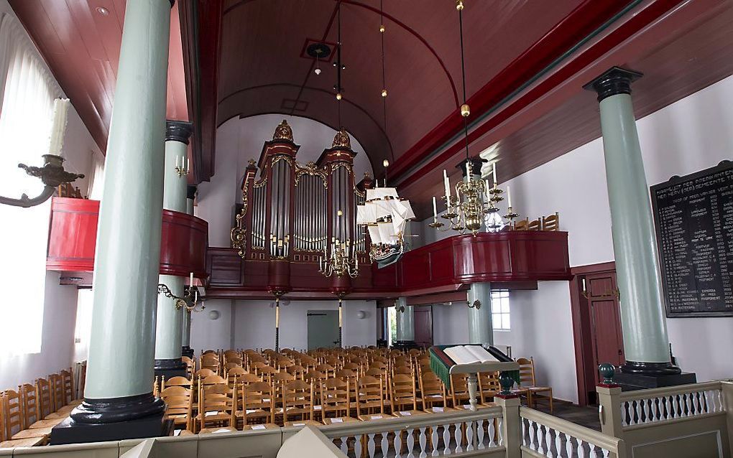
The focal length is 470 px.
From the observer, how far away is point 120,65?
4227 mm

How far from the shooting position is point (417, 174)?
1290 centimetres

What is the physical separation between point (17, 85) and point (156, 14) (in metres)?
2.99

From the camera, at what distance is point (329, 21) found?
10.9 m

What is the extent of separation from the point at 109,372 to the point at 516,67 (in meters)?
8.01

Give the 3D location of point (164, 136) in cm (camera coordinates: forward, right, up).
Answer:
(430, -185, 84)

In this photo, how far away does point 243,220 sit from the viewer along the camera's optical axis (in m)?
13.0

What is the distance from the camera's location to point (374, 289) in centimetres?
1353

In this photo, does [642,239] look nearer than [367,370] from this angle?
Yes

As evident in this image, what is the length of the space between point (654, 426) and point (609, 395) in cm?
65

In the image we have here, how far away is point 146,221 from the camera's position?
393 cm

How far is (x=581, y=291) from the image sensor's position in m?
9.59

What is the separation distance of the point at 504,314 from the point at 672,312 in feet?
16.2

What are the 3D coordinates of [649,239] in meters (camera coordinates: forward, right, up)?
(6.30, 3.80, -0.14)

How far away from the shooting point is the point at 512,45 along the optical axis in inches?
337

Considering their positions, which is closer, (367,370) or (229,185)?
(367,370)

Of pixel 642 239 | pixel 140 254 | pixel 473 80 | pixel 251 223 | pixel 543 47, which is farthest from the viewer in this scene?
pixel 251 223

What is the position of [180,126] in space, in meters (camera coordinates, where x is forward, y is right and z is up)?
(7.71, -3.05, 1.68)

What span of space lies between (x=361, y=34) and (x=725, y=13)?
739 cm

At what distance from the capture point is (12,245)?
6.22m

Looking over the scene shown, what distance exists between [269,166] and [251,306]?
4673mm

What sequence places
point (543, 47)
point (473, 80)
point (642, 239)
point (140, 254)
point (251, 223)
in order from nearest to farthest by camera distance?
1. point (140, 254)
2. point (642, 239)
3. point (543, 47)
4. point (473, 80)
5. point (251, 223)
